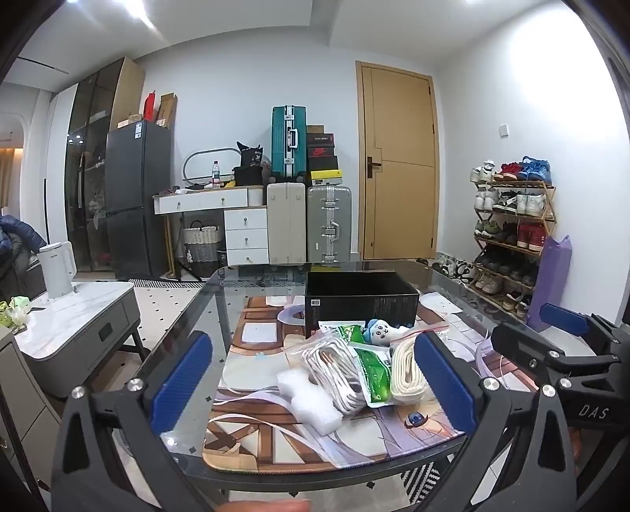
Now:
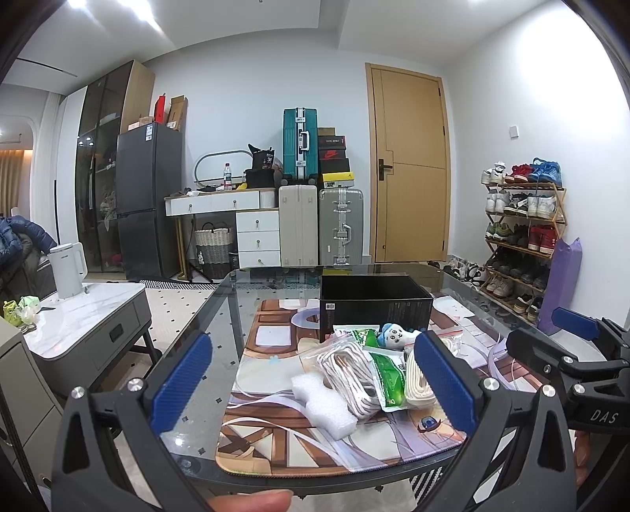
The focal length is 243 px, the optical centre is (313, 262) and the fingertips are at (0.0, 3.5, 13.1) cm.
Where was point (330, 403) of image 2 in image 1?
[316, 399]
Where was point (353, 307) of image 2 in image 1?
[339, 303]
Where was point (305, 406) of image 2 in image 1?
[290, 403]
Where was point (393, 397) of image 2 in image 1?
[378, 393]
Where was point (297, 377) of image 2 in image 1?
[282, 373]
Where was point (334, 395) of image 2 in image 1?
[319, 391]
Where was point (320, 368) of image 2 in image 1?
[305, 364]
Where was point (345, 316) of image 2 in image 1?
[330, 312]
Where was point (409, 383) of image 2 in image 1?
[395, 378]
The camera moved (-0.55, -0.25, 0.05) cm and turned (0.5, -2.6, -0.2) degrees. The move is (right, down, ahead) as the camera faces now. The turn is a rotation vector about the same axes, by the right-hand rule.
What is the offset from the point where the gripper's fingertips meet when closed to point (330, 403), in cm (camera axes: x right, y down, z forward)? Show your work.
Same point in image 1: (316, 399)
Lens distortion: too large to triangulate
Depth by eye ≈ 20.9 cm
Right of the camera ≈ 1.7 cm
Down from the camera ≈ 14.0 cm
Offset = (right, down, depth) − fingertips = (1.7, 14.0, 20.9) − (0.0, 3.5, 13.1) = (1.7, 10.5, 7.8) cm
Is that point where the fingertips would close? no
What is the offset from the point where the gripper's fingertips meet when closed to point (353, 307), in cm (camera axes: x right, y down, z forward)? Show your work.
Same point in image 1: (339, 303)
Lens distortion: small
With the camera's turn undone = (339, 303) rotated by (-0.5, 2.6, 0.2) degrees = (350, 306)
Disparity in x = 350 − 353 = -3 px, too small to triangulate
Depth by eye ≈ 34.2 cm
Right of the camera ≈ 5.8 cm
Down from the camera ≈ 6.6 cm
Offset = (right, down, depth) − fingertips = (5.8, 6.6, 34.2) − (0.0, 3.5, 13.1) = (5.8, 3.1, 21.1) cm
Is that point where the fingertips would close? no
